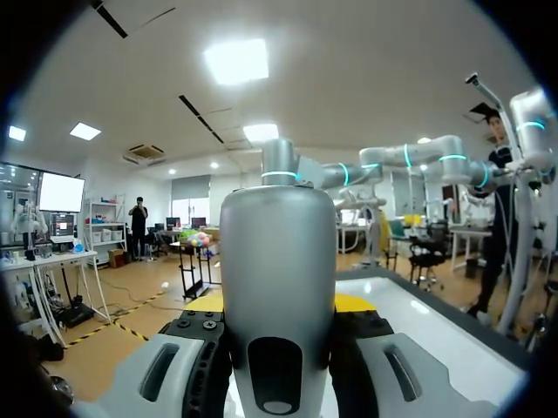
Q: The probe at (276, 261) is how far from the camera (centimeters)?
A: 6.5 cm.
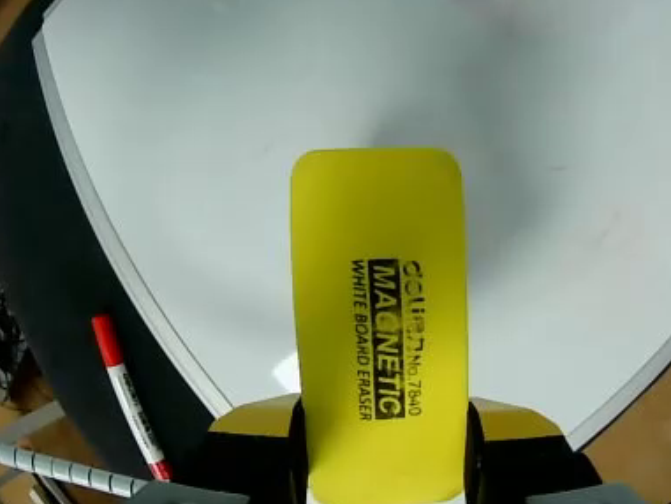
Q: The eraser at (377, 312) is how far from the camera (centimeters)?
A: 9.2 cm.
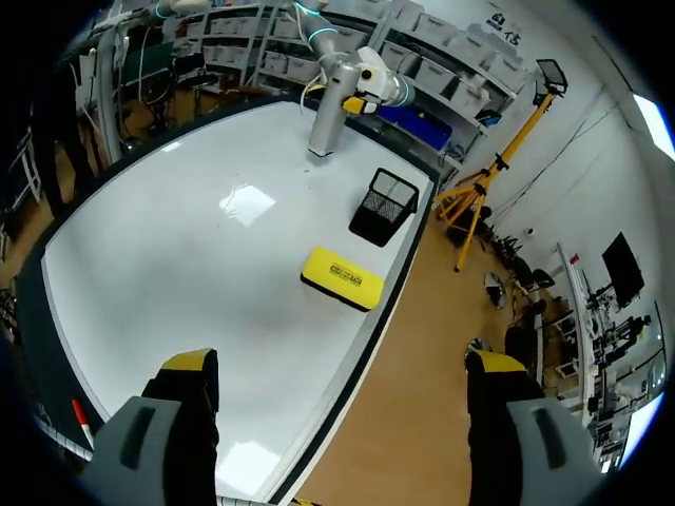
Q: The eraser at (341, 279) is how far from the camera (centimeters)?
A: 29.2 cm.
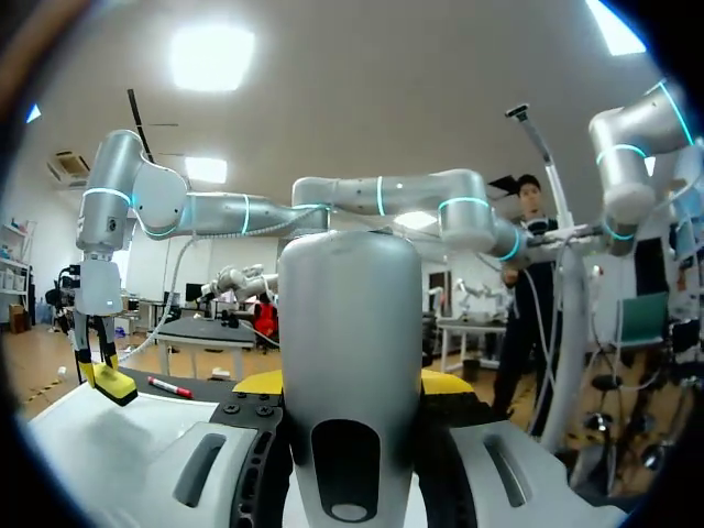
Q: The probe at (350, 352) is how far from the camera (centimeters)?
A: 6.5 cm.
